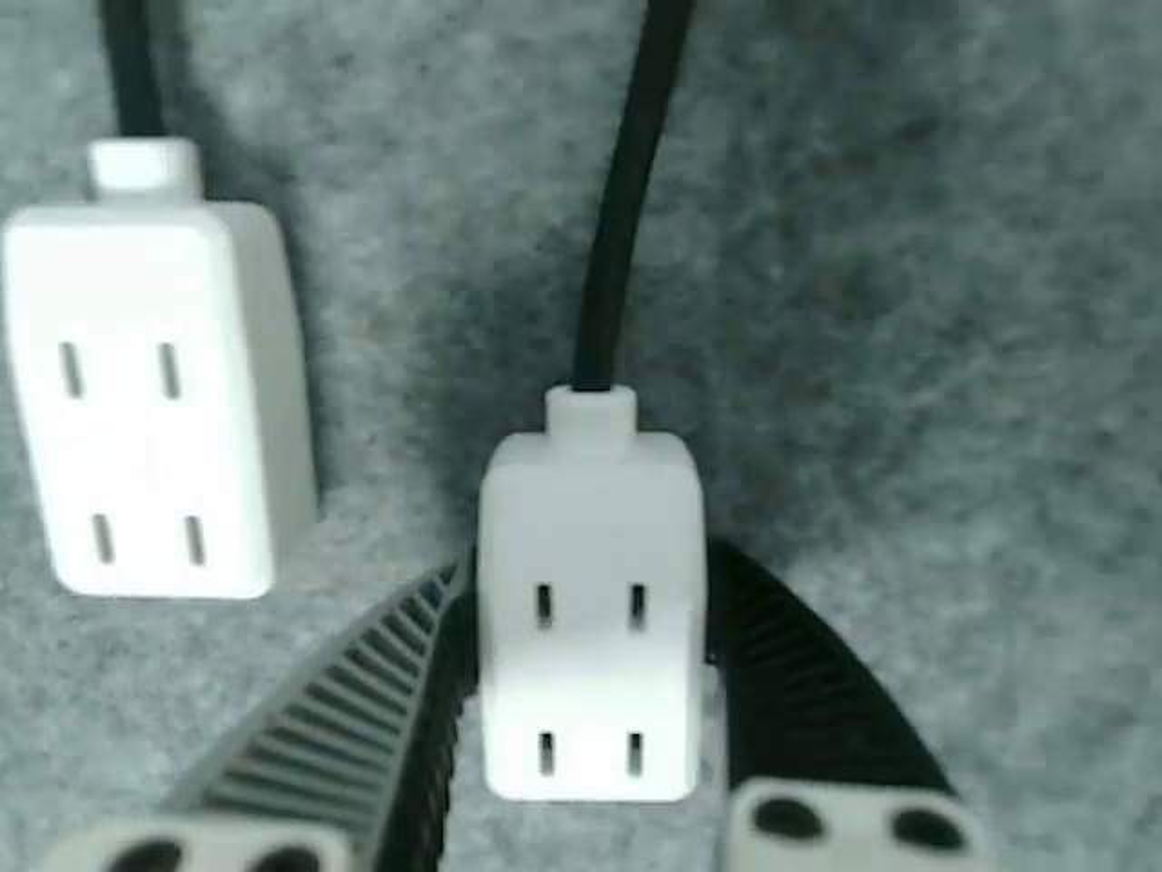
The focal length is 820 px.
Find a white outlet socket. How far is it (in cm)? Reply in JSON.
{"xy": [590, 547], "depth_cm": 10.2}
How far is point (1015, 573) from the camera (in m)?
0.123
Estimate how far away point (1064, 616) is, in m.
0.125
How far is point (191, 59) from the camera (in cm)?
10.8
